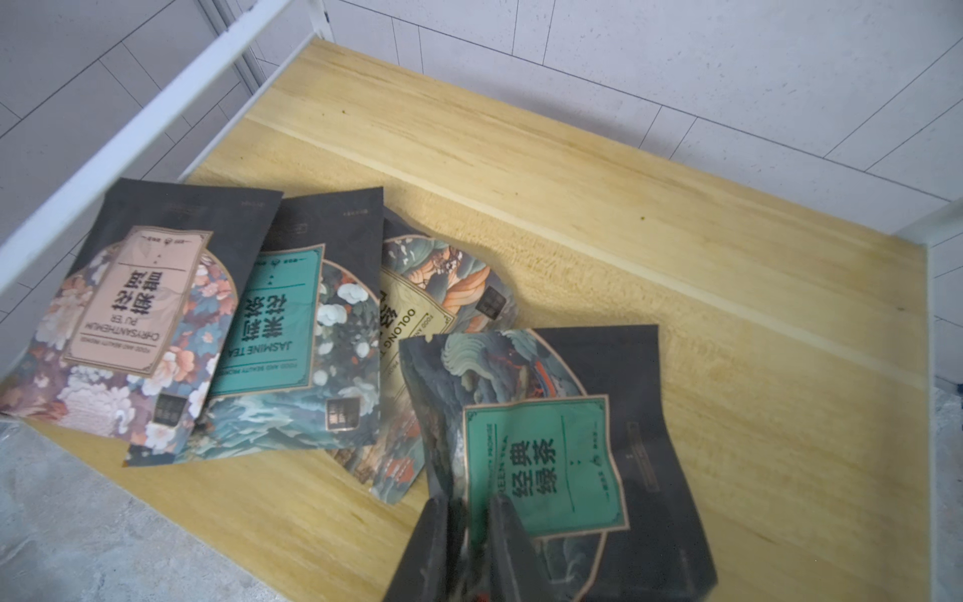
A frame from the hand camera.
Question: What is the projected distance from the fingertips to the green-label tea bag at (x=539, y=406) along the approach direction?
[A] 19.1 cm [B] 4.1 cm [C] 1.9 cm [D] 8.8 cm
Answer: [C] 1.9 cm

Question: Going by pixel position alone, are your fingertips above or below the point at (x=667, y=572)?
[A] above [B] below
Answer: [A] above

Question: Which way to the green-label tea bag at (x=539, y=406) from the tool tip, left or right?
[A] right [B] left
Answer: [A] right

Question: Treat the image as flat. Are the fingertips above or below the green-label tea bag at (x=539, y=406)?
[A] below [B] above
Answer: [A] below

